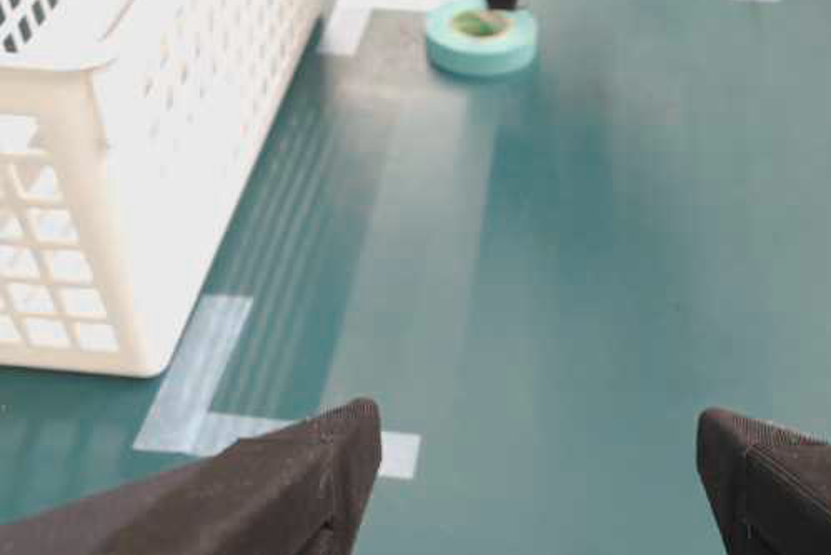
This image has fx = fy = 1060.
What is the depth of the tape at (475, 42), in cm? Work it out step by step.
Actual size: about 5.1 cm
Opposite edges: (427, 35), (537, 35)
Apparent size = 537 - 427 = 110 px
Distance from the camera = focal length * actual size / apparent size = 1060 * 5.1 / 110 = 49.1 cm
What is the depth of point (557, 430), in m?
0.342
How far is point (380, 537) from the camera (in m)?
0.310
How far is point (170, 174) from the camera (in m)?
0.324
